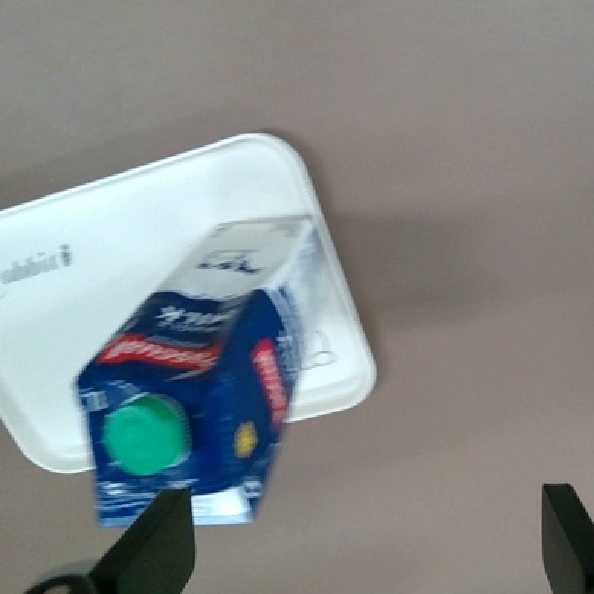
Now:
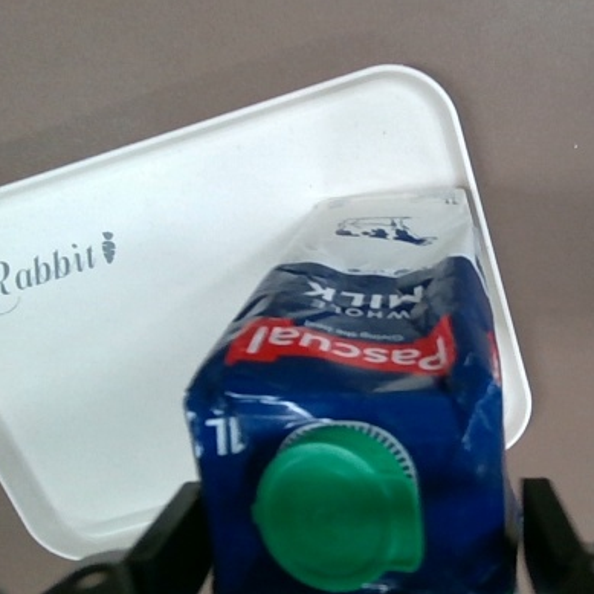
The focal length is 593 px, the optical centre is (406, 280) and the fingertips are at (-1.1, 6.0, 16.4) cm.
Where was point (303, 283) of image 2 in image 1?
[158, 308]
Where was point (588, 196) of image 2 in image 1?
[408, 222]
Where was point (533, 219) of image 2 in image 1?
[367, 238]
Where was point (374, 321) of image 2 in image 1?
[194, 334]
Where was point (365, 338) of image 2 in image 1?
[182, 346]
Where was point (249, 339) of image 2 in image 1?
[110, 350]
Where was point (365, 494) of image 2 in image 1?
[157, 430]
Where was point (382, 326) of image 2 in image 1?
[198, 336]
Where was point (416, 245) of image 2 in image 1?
[247, 274]
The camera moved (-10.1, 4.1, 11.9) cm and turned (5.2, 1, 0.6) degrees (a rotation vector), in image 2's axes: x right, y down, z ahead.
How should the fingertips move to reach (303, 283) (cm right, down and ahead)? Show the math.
Match in image 1: (158, 308)
Lens distortion: small
Corrected for the turn = (158, 308) rotated by (-5.2, -1, -0.6) degrees = (144, 365)
Parallax in x = 144 - 303 = -159 px
Pixels from centre = 144 - 406 = -262 px
Depth = (focal length · move right - pixels from centre · move ahead) / parallax = (593 · (-10.1) - (-262) · 11.9) / (-159) = (-5989.3 - (-3117.8)) / (-159) = -2871.5 / (-159) = 18.1 cm
Right of the camera = (x - centre x) · depth / focal length = (303 - 406) · 18.1 / 593 = -3.1 cm
Down from the camera = (y - centre y) · depth / focal length = (283 - 280) · 18.1 / 593 = 0.1 cm
Offset = (right, down, depth) - fingertips = (-3.1, 0.1, 18.1) - (-1.1, 6.0, 16.4) = (-2.0, -5.9, 1.7) cm
If I closed now, would that point be between the fingertips? no
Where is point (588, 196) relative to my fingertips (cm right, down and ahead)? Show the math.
Match in image 1: (408, 222)
Lens distortion: small
Corrected for the turn = (408, 222) rotated by (-5.2, -1, -0.6) degrees = (397, 276)
Parallax in x = 397 - 588 = -191 px
Pixels from centre = 397 - 406 = -9 px
Depth = (focal length · move right - pixels from centre · move ahead) / parallax = (593 · (-10.1) - (-9) · 11.9) / (-191) = (-5989.3 - (-107.1)) / (-191) = -5882.2 / (-191) = 30.8 cm
Right of the camera = (x - centre x) · depth / focal length = (588 - 406) · 30.8 / 593 = 9.5 cm
Down from the camera = (y - centre y) · depth / focal length = (196 - 280) · 30.8 / 593 = -4.4 cm
Offset = (right, down, depth) - fingertips = (9.5, -4.4, 30.8) - (-1.1, 6.0, 16.4) = (10.6, -10.4, 14.4) cm
If I closed now, would that point be between the fingertips? no
